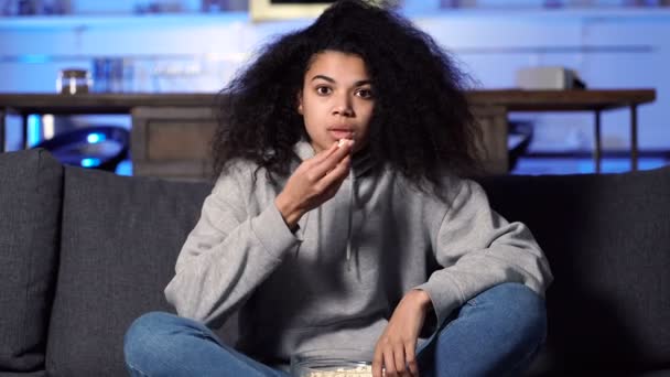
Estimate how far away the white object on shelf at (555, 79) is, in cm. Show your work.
Opposite edges: (515, 81), (583, 81)
Real size ≈ 26.3 cm
Size in the image = 583 - 515 = 68 px
Focal length ≈ 930 px
Distance = focal length * real size / size in the image = 930 * 26.3 / 68 = 359.7 cm
